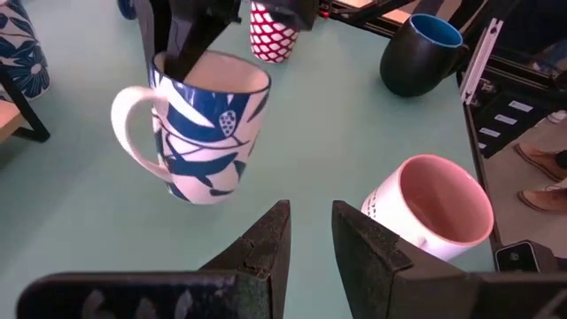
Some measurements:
(1) A speaker who always confuses left and right asks for 'the left one' of the pink-lined white mug near <430, 213> and the blue-and-white leaf-patterned mug near <205, 124> in this picture. Which do they actually want, the blue-and-white leaf-patterned mug near <205, 124> or the pink-lined white mug near <430, 213>?
[a] the pink-lined white mug
[b] the blue-and-white leaf-patterned mug
Solution: [a]
(2) Compared with the left side of the image, does the right side show more or less of the pink-lined white mug near <430, 213>?
[a] less
[b] more
Solution: [b]
(3) Camera's-eye view: which sideways move, right or left, would carry the gripper clear of the blue-and-white leaf-patterned mug near <205, 124>?
[a] right
[b] left
Solution: [a]
